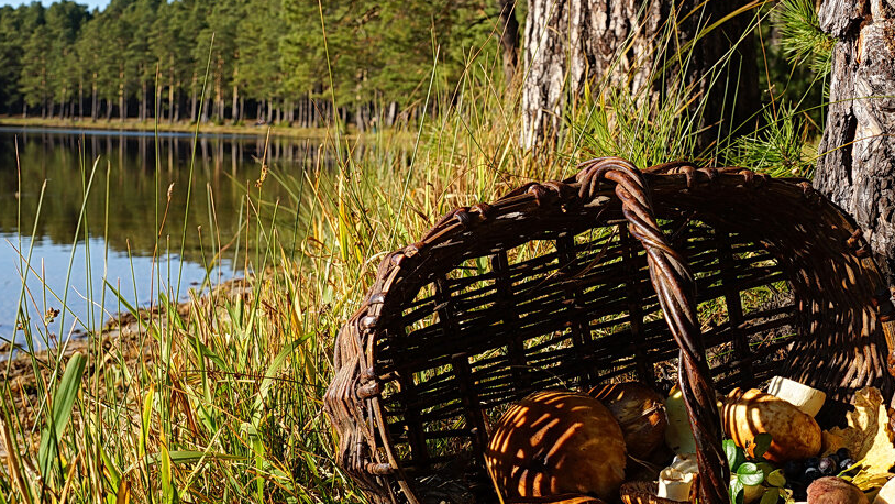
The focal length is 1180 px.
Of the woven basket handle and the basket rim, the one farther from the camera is the basket rim.
